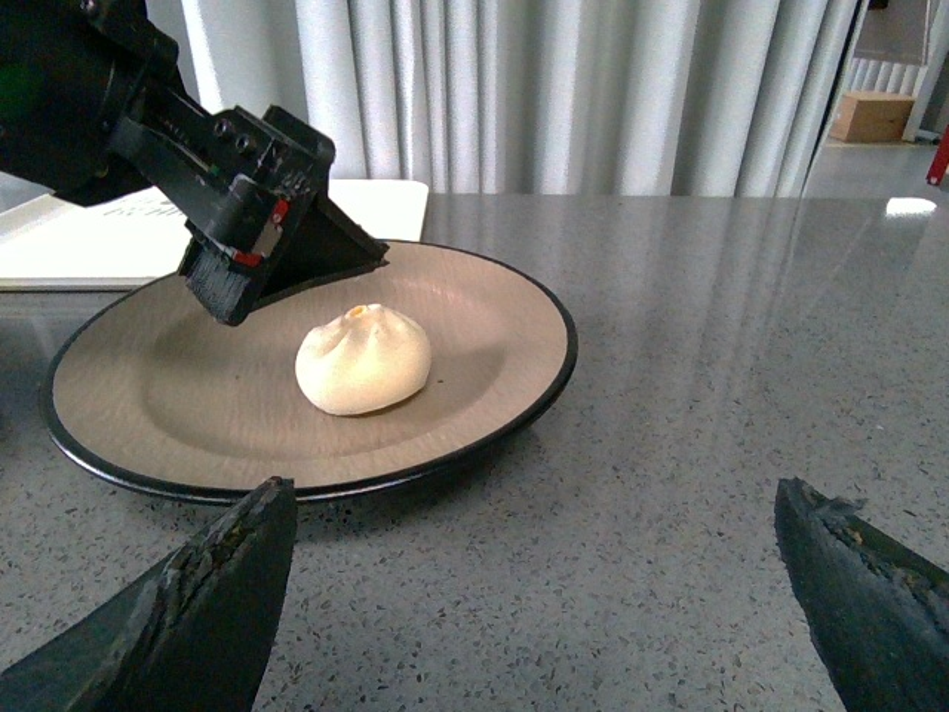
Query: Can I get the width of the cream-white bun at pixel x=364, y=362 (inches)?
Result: 2.2 in
